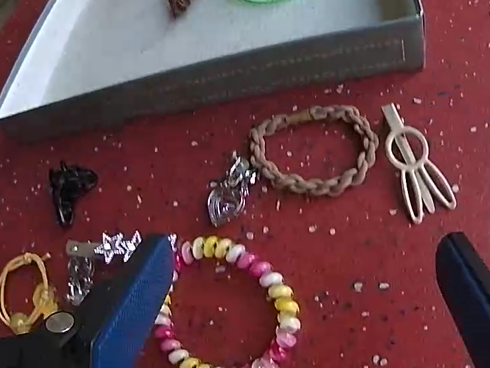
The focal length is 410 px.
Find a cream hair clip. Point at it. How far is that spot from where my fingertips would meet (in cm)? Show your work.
Where the fingertips would meet: at (306, 245), depth ≈ 12.9 cm
Cream hair clip: at (417, 168), depth ≈ 17.2 cm
Ahead = object depth - fingertip depth = 17.2 - 12.9 = 4.3 cm
Right of the fingertips ≈ 4.9 cm
Down from the fingertips ≈ -2.1 cm
Straight-line distance = sqrt(ahead^2 + right^2 + down^2) = sqrt(4.3^2 + 4.9^2 + (-2.1)^2) = 6.8 cm
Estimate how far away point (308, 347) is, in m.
0.148
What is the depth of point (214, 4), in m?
0.275
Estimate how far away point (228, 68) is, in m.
0.201
